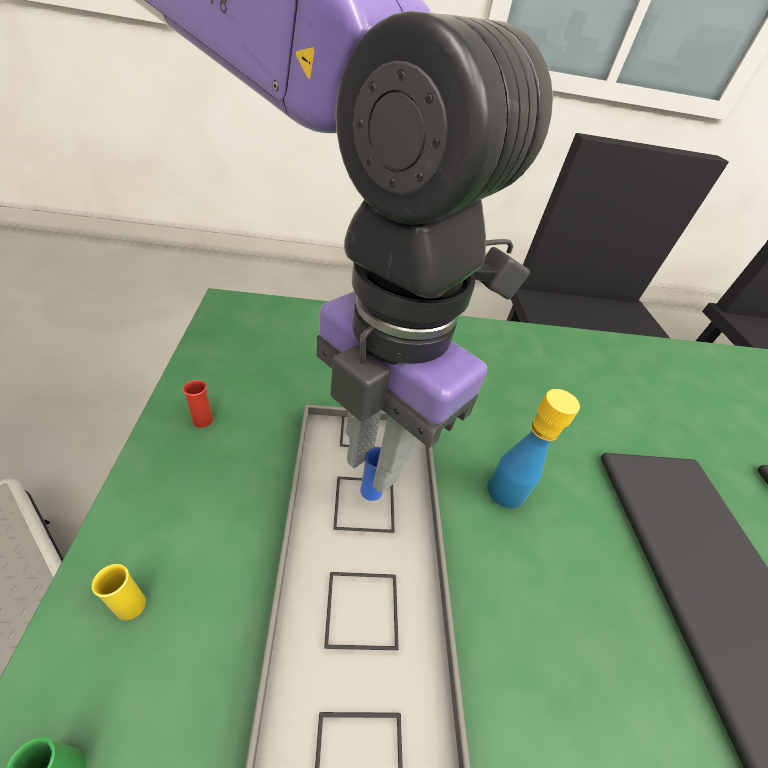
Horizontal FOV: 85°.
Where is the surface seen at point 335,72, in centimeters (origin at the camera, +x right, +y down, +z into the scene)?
(-2.0, -12.9, 17.4)

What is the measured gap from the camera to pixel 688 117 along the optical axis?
1.804m

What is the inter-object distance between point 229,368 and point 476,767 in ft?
1.554

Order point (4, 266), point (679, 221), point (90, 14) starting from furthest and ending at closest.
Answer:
point (4, 266), point (90, 14), point (679, 221)

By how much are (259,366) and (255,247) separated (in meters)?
1.816

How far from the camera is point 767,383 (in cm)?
70.2

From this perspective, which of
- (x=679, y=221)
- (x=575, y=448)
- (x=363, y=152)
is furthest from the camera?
(x=679, y=221)

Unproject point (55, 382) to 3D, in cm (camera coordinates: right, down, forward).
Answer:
(-111.8, -0.5, 142.9)

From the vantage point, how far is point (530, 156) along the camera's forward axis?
0.193 m

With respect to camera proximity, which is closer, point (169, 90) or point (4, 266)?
point (169, 90)

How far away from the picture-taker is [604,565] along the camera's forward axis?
428 mm

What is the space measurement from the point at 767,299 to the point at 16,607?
222.5 centimetres

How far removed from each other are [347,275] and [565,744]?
2.080 meters

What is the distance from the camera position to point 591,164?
3.705ft

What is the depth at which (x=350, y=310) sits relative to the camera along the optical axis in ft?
0.909

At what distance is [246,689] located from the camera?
0.316 meters

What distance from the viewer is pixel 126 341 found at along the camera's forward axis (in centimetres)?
161.8

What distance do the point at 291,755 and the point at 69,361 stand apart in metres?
1.652

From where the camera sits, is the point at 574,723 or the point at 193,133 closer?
the point at 574,723

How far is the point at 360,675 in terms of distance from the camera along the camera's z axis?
326 mm

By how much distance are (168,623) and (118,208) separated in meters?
2.286

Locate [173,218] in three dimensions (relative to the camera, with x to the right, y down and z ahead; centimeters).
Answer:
(-104.1, -81.8, 207.7)

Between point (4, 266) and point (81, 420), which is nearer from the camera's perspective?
point (81, 420)
